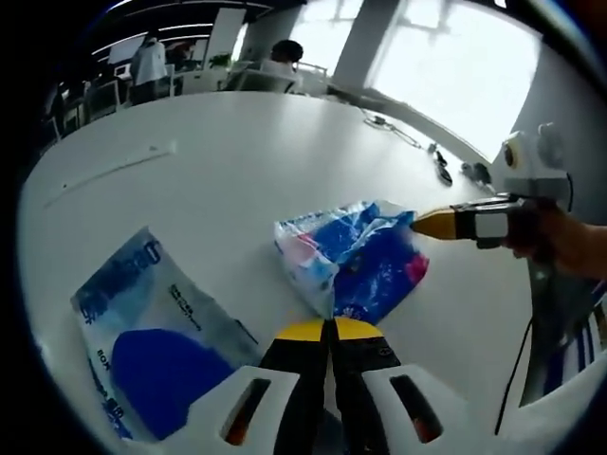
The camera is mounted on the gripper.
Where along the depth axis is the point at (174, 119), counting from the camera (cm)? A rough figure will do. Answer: Approximately 31 centimetres.
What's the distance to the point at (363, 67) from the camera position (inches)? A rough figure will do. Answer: 71 inches, roughly.
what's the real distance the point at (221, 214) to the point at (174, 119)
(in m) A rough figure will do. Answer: That's roughly 0.38 metres.
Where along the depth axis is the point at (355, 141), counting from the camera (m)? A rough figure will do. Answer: Roughly 0.45 metres.
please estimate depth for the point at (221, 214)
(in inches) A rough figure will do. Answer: Looks like 7 inches.
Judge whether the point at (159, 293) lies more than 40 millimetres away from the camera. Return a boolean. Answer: true
